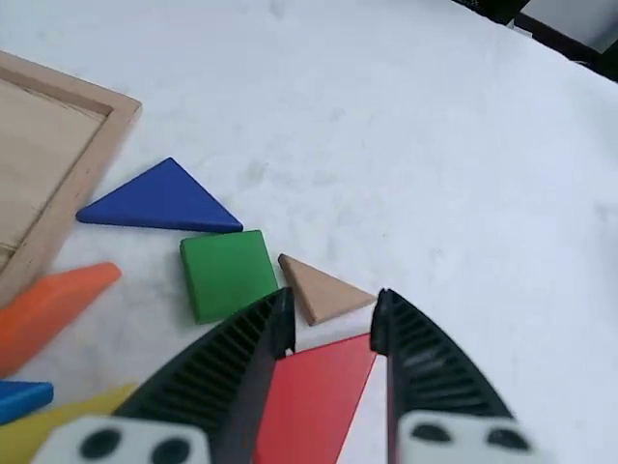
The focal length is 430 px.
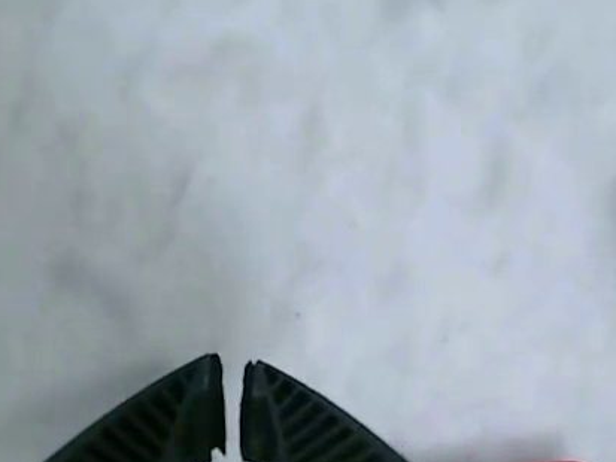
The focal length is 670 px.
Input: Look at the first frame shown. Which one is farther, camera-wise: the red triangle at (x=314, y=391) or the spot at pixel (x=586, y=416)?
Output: the spot at pixel (x=586, y=416)
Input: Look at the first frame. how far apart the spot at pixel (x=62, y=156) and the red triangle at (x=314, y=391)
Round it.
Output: 14 centimeters
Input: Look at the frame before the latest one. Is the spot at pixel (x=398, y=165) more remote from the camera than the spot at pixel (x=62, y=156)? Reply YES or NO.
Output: YES
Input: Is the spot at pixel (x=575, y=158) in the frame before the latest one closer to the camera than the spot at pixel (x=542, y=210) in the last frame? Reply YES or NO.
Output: NO
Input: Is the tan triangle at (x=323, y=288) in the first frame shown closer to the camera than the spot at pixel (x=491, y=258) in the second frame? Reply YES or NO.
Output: NO
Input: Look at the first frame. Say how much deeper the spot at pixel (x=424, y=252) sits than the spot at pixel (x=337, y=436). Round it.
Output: 5 centimeters
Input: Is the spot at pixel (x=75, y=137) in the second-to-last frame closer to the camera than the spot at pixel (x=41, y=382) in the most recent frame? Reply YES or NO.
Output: NO
